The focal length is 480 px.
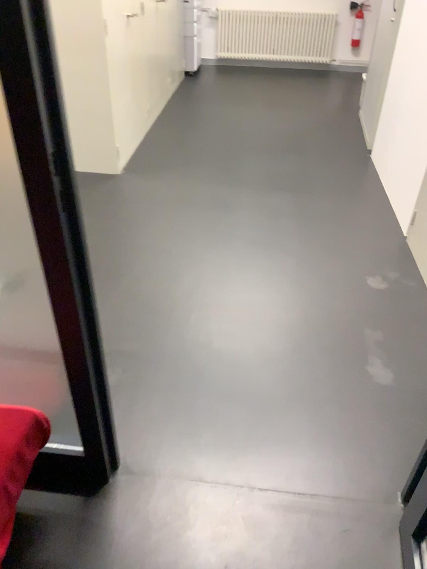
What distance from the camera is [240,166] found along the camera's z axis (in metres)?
3.59

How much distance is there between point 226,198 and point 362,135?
5.44ft

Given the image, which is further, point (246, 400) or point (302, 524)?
point (246, 400)

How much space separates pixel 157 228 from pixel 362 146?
2132 millimetres

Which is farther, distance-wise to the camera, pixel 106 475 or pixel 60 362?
pixel 106 475

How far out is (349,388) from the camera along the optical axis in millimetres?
1835

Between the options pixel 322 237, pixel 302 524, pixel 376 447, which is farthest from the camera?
pixel 322 237

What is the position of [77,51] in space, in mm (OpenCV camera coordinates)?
(-853, -1440, 3012)

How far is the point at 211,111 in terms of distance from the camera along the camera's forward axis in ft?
15.5

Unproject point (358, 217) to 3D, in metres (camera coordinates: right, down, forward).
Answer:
(0.91, -0.38, 2.98)

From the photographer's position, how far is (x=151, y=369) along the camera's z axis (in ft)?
6.22

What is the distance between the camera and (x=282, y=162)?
12.1 ft

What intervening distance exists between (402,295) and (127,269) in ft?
4.57

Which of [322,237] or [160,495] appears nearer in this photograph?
[160,495]

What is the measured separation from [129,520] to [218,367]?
0.68 m

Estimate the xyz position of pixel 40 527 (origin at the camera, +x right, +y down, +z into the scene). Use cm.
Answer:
(-50, 72, 138)

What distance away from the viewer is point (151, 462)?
61.4 inches

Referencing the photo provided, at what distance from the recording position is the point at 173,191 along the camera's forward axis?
321 cm

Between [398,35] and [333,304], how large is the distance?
197 centimetres

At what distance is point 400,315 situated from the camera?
2.20 meters

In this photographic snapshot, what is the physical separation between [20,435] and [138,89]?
3.41m

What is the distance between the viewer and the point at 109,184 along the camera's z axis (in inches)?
130

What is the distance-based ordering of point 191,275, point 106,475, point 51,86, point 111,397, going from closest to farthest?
1. point 51,86
2. point 106,475
3. point 111,397
4. point 191,275
